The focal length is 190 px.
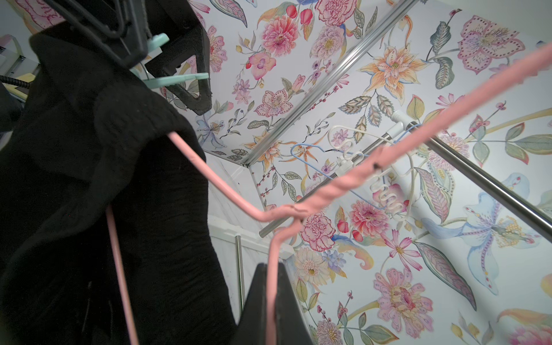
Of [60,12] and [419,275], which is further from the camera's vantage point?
[419,275]

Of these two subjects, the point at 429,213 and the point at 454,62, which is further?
the point at 454,62

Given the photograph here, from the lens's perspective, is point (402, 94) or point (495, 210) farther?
point (402, 94)

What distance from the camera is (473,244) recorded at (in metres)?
0.482

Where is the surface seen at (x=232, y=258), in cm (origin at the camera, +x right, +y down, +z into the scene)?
(-10.6, 24.9, 55.2)

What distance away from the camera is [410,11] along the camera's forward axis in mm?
710

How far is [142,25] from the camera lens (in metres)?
0.097

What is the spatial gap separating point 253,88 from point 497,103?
723 mm

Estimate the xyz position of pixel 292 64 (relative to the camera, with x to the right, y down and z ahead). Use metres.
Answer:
(0.086, -0.357, 0.730)

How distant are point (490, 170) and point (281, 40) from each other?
685mm

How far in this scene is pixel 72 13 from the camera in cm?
9.6

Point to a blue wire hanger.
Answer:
[308, 145]

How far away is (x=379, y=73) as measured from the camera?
725 millimetres

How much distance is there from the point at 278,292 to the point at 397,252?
652 mm

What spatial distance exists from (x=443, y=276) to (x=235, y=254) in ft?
1.826

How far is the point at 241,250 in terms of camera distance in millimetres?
561

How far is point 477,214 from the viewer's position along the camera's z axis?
1.606 feet

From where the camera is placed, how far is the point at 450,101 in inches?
22.64
